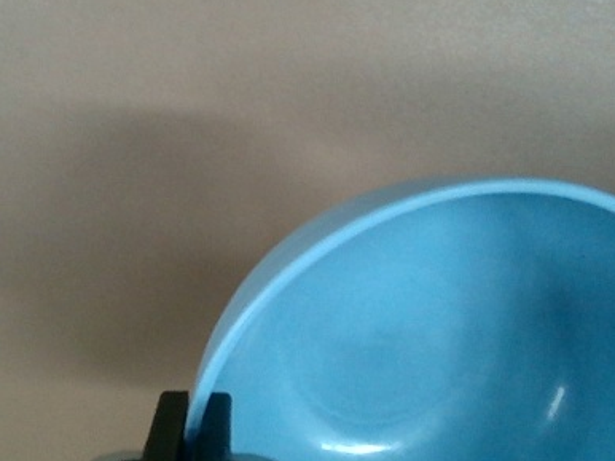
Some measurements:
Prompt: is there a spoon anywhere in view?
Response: no, there's no spoon.

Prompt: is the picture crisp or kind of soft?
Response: it's kind of soft and a bit grainy.

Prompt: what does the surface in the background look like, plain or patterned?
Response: it's a plain beige-brown surface with no clear pattern, just some soft shadows.

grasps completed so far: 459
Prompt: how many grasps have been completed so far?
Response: 459 grasps have been completed so far.

Prompt: Need depth of the blue bowl seen at (483, 370) from the camera. (in inches) Round it. Don't use digits.
Response: Eight inches.

